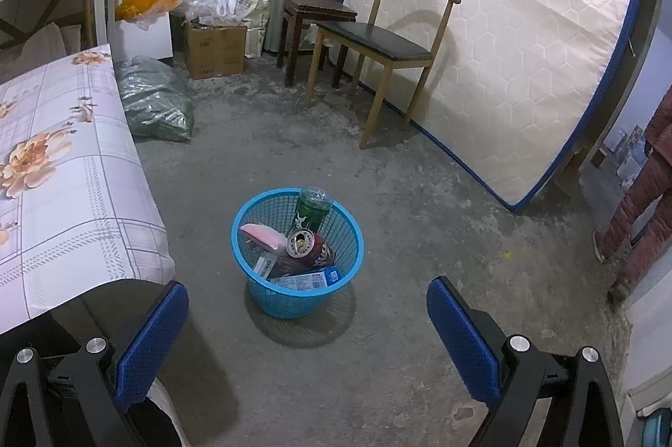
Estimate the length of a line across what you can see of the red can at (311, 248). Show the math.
Physical span ≈ 6.1 cm
Edge pixels: (301, 263), (320, 236)
Apparent span = √((320 - 301)² + (263 - 236)²) = 33 px
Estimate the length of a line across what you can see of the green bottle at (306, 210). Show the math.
Physical span ≈ 6.1 cm
Edge pixels: (296, 207), (325, 216)
Apparent span = √((325 - 296)² + (216 - 207)²) = 30 px
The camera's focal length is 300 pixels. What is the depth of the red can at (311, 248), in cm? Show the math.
Depth = focal length × physical span / apparent span = 300 × 6.1 / 33 = 55.5 cm
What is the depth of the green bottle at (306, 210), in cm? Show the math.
Depth = focal length × physical span / apparent span = 300 × 6.1 / 30 = 61.0 cm
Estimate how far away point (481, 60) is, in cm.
100.1
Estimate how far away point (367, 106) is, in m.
1.435
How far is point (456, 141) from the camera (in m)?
1.220
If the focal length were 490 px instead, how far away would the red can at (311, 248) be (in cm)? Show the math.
Depth = focal length × physical span / apparent span = 490 × 6.1 / 33 = 90.6 cm
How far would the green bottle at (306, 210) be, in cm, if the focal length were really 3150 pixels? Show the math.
Depth = focal length × physical span / apparent span = 3150 × 6.1 / 30 = 640.5 cm
